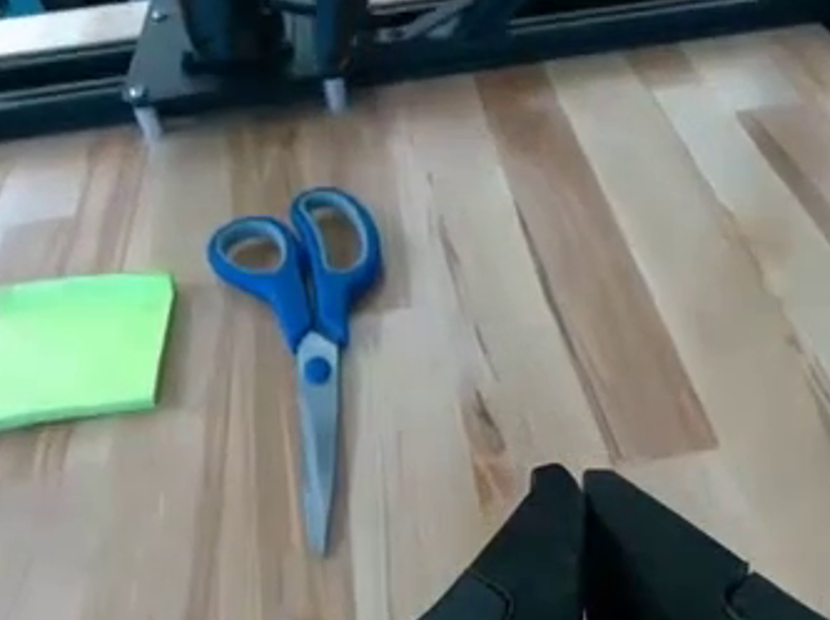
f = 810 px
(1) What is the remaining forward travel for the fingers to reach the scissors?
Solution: 0.250 m
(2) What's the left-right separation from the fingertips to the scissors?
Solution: 0.105 m left
